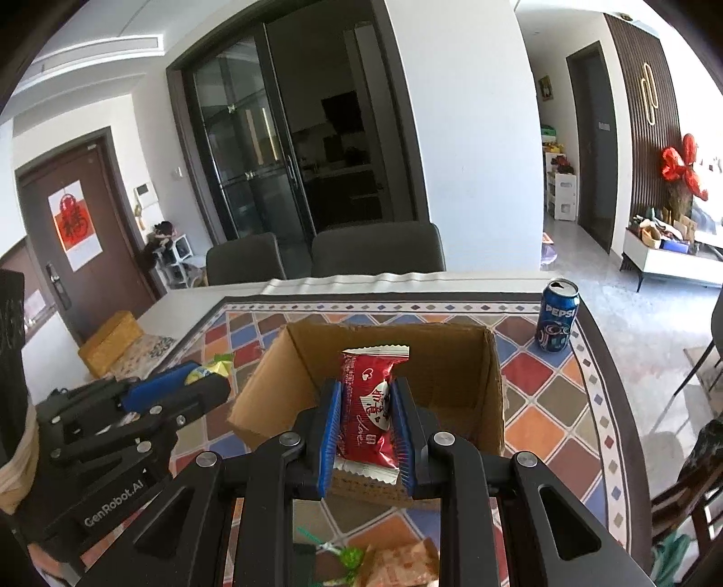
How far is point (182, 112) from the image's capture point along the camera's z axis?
4.142ft

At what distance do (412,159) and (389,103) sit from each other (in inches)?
14.31

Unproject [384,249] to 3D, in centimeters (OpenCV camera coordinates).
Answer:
(5.1, -16.2, 71.8)

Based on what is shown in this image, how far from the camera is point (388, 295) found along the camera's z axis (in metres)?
0.62

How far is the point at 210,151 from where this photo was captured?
1484 millimetres

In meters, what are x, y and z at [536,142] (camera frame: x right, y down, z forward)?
(0.778, -0.772, 0.920)

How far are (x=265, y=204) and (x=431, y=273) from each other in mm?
1441

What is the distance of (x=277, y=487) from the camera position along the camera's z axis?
2.19 inches

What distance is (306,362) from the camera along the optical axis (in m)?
0.35

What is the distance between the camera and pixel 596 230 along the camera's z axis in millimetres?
2169

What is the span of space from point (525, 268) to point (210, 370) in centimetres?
152.3

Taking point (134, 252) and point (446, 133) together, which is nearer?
point (446, 133)

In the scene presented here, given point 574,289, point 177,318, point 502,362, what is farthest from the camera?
point 177,318

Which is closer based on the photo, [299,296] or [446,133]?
[299,296]

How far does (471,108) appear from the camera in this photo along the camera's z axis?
93.1 centimetres

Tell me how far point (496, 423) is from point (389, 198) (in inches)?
61.25

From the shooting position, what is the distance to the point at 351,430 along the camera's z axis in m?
0.11

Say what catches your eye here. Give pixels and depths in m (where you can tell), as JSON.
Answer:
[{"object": "open box", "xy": [398, 338]}, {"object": "red snack", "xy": [368, 406], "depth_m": 0.109}]
